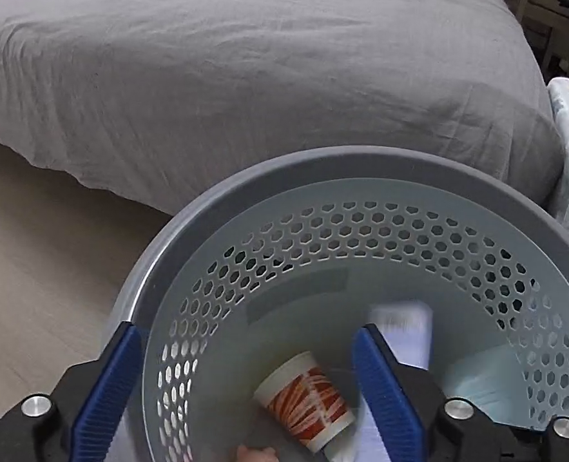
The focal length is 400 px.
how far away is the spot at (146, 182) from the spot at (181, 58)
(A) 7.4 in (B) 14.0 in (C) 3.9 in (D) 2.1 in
(A)
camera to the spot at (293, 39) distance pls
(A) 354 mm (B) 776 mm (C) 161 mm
(A)
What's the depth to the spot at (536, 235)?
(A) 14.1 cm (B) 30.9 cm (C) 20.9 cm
(C)
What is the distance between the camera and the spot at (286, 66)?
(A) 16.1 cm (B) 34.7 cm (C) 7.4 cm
(B)
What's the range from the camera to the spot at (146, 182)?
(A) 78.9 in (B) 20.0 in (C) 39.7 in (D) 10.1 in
(B)
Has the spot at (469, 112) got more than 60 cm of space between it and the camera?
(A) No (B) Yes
(A)
